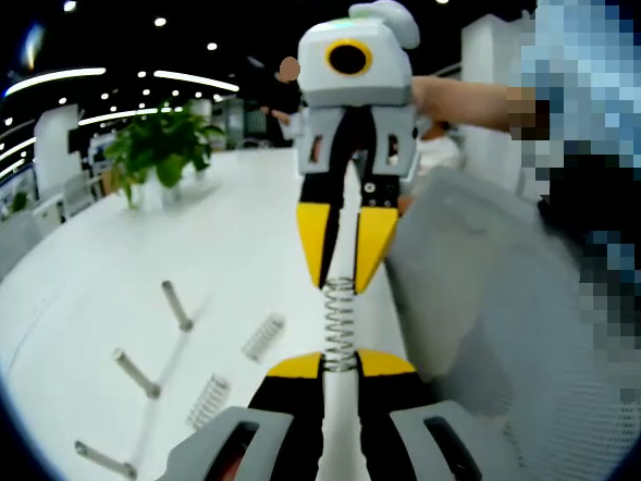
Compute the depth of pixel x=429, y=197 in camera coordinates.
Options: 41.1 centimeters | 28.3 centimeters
28.3 centimeters
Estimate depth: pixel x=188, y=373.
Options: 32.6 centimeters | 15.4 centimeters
15.4 centimeters
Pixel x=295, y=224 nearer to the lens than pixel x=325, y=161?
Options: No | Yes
No
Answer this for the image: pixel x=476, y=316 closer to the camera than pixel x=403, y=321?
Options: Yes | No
Yes
